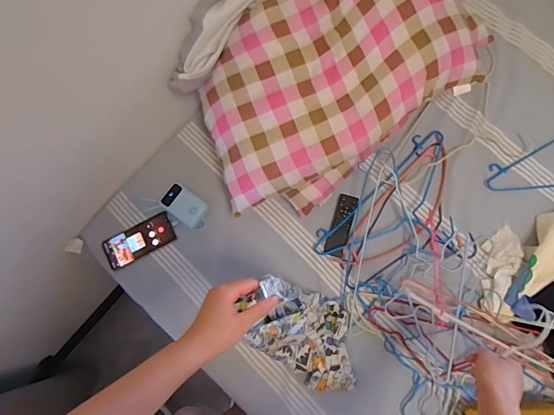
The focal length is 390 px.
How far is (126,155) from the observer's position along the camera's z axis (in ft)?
2.843

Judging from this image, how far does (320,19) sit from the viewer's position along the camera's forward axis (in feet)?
2.454

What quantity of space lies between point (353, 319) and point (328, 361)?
103 mm

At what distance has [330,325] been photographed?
0.815 meters

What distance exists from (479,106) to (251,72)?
1.706 feet

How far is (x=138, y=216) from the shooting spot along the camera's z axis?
0.911 metres

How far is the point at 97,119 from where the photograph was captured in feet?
2.417

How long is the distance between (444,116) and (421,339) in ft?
1.612

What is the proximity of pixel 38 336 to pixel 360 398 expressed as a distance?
32.92 inches

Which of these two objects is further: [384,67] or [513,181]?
[513,181]

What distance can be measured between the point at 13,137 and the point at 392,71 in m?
0.656

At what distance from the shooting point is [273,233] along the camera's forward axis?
0.873m

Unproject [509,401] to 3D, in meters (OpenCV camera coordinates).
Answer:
(0.265, 0.221, 0.447)

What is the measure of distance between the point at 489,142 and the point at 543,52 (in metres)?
0.241

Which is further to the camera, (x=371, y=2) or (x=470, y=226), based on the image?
(x=470, y=226)

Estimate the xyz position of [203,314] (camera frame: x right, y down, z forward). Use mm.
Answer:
(-86, 126, 464)

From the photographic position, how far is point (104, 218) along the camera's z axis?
941mm

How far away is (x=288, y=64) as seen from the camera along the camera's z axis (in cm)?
73.8

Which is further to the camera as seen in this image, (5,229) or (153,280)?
(153,280)

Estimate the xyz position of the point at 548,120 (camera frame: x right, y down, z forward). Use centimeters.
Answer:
(58.1, -18.6, 84.1)

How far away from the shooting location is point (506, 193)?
2.774 feet
